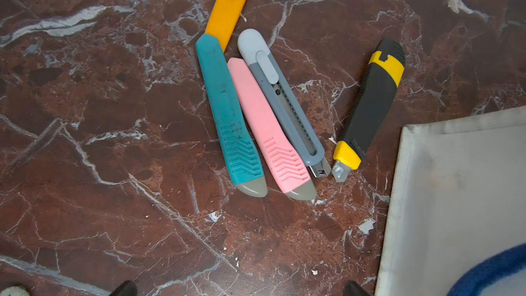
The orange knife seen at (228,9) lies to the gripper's left.
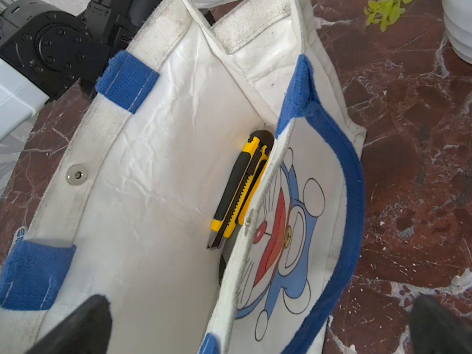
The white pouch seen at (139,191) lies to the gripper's left.
